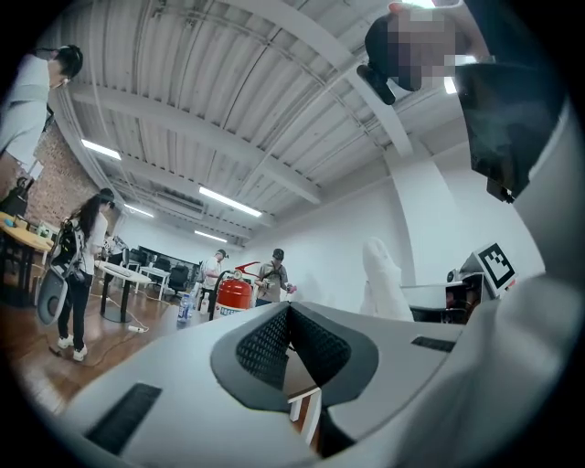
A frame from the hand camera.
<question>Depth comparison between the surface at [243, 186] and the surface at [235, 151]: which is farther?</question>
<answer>the surface at [243, 186]</answer>
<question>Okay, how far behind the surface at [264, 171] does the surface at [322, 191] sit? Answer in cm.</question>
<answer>72 cm</answer>
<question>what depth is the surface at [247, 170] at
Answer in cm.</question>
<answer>243 cm</answer>
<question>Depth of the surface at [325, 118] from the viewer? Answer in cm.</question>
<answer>145 cm</answer>
